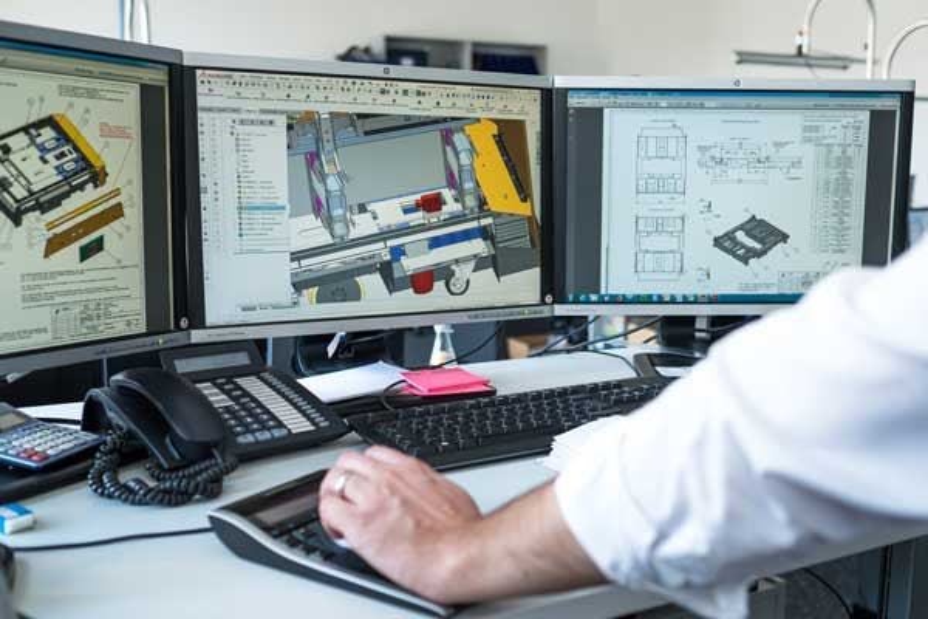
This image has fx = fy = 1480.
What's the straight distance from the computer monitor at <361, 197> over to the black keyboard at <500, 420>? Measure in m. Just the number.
0.38
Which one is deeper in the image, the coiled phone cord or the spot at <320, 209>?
spot at <320, 209>
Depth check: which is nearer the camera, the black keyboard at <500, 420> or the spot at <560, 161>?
black keyboard at <500, 420>
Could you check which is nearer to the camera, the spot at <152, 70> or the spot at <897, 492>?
spot at <897, 492>
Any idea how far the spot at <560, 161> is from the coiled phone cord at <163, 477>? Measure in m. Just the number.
0.78
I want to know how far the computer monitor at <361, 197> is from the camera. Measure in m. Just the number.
1.97
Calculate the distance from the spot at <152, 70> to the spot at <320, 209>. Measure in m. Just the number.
0.29
